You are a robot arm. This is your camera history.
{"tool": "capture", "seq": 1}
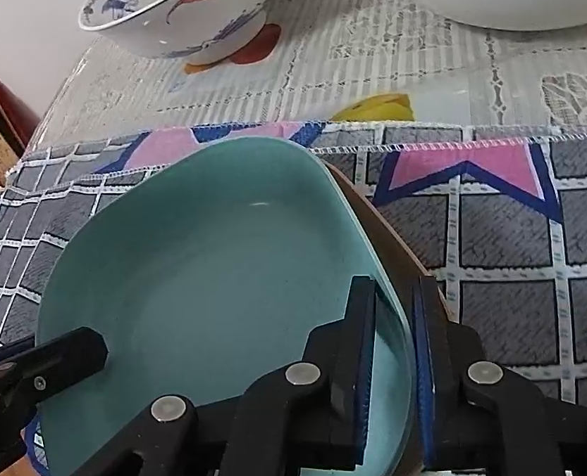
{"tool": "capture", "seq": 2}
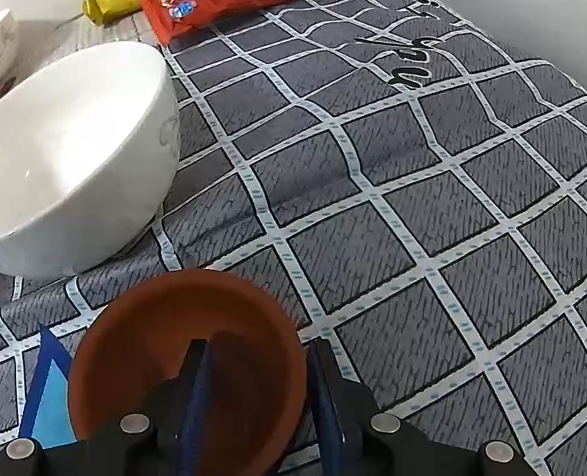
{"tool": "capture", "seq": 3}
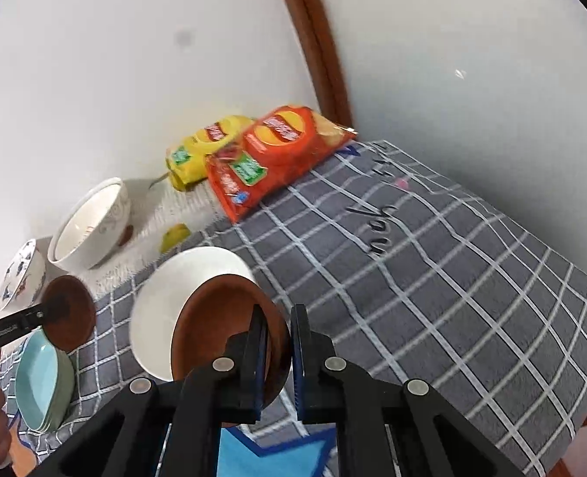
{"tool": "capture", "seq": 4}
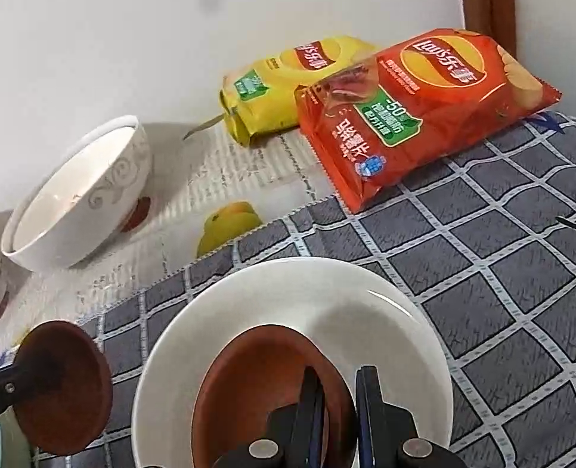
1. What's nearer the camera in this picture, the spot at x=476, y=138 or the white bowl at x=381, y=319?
white bowl at x=381, y=319
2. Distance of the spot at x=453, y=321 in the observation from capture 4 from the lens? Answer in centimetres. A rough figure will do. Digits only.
17
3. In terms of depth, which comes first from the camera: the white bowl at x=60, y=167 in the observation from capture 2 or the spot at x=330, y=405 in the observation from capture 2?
spot at x=330, y=405 in the observation from capture 2
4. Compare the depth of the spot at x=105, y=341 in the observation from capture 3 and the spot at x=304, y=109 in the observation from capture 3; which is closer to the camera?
spot at x=105, y=341 in the observation from capture 3
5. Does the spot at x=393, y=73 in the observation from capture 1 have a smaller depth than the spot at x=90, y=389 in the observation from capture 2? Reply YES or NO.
NO
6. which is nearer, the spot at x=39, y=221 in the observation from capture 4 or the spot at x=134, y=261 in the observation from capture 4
spot at x=134, y=261 in the observation from capture 4
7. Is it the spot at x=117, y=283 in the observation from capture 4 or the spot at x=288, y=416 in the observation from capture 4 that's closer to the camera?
spot at x=288, y=416 in the observation from capture 4
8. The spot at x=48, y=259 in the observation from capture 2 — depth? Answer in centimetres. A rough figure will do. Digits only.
11
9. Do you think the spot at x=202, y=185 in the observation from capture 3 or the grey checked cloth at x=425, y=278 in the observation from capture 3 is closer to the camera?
grey checked cloth at x=425, y=278 in the observation from capture 3
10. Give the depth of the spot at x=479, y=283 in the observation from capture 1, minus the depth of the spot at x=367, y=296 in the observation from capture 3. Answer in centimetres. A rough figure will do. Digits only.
-7
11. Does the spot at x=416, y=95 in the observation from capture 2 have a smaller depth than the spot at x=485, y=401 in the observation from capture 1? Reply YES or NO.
NO
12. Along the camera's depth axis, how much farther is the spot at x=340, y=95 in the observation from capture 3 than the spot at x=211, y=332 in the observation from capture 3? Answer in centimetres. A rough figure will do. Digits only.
40
